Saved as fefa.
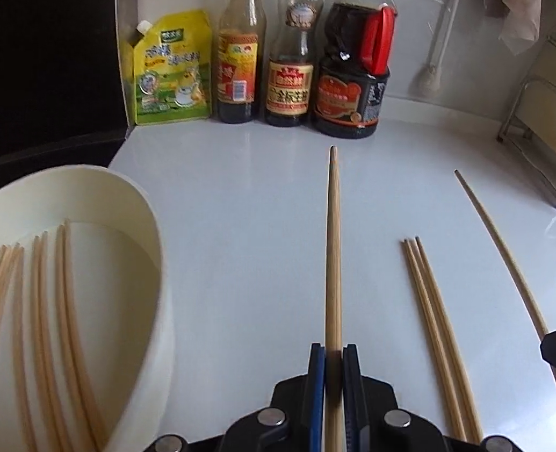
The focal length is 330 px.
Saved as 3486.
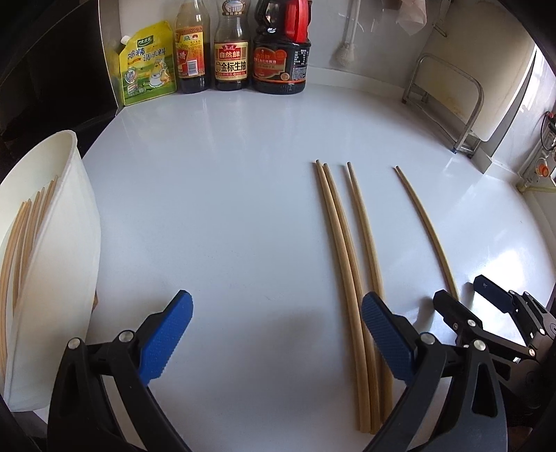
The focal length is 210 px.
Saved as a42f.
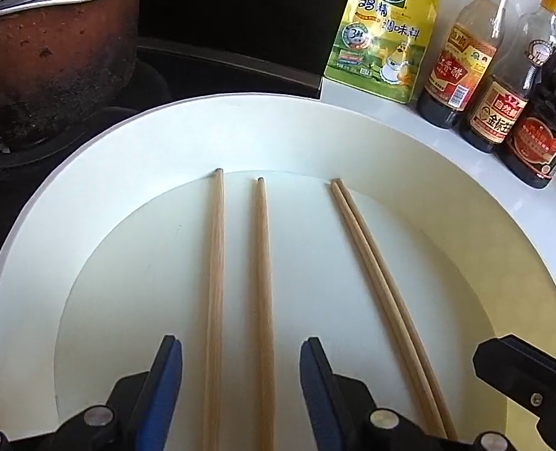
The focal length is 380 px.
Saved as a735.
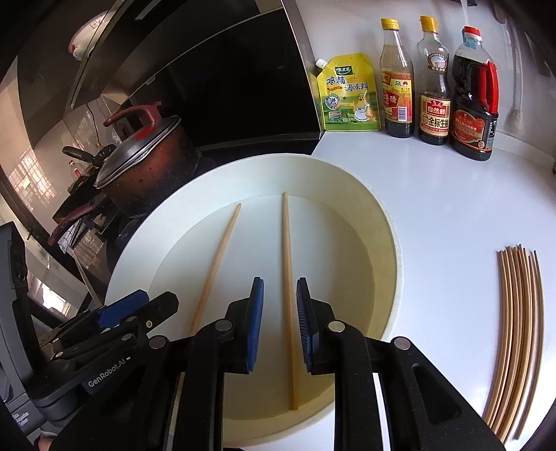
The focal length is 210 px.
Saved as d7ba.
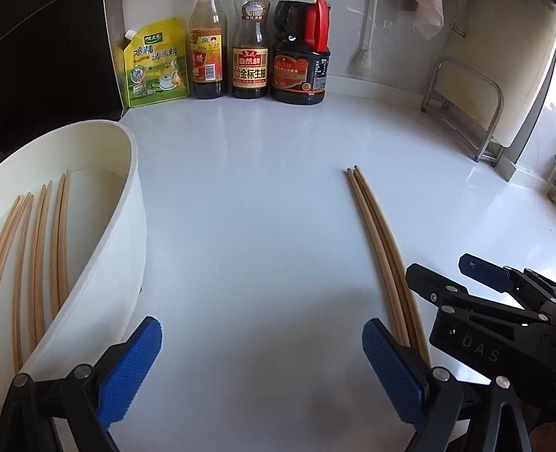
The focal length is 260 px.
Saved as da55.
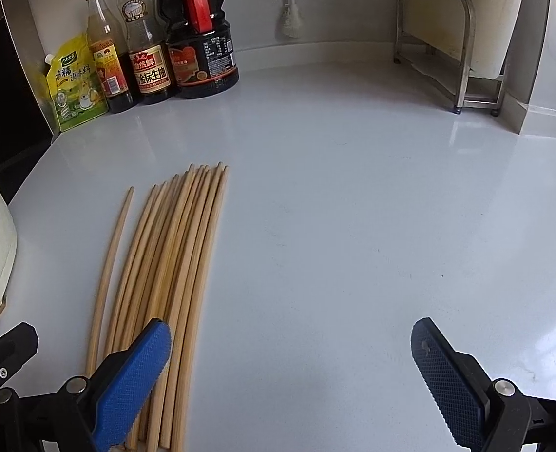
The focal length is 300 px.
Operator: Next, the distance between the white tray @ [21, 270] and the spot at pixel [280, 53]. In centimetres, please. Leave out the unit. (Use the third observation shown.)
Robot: 40
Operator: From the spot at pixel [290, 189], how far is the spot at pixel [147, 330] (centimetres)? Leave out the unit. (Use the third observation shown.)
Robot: 14
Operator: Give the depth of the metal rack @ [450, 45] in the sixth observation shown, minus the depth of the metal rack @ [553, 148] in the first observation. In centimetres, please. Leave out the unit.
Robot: -10
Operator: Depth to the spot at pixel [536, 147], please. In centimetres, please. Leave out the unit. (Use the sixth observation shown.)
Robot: 27
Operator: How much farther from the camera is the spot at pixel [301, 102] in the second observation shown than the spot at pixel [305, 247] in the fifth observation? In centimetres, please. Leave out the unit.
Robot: 10
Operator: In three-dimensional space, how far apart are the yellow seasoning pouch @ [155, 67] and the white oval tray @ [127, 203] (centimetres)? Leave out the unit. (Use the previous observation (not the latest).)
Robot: 42
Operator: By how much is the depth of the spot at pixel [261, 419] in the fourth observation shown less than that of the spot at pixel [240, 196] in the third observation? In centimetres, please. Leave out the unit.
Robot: 12
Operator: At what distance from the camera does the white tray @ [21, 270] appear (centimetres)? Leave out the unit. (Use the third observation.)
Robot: 12
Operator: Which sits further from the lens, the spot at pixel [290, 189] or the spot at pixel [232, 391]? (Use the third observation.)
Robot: spot at pixel [290, 189]
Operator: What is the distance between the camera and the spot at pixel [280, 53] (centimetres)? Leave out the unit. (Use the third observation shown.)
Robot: 43
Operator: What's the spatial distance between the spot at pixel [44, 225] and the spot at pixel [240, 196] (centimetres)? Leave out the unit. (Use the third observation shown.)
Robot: 13
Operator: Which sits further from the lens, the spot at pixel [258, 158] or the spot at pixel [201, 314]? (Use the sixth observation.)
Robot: spot at pixel [258, 158]
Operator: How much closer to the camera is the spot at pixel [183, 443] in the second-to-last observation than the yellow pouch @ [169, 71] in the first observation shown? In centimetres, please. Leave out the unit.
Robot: 36
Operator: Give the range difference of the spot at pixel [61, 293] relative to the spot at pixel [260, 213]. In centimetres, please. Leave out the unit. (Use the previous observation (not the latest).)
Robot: -10
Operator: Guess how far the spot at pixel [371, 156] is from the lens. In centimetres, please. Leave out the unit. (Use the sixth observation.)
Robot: 27
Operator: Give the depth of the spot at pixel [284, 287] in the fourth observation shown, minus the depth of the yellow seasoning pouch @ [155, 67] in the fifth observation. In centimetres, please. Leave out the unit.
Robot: -18
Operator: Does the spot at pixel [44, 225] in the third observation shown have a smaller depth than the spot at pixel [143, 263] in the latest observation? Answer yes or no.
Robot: Yes.
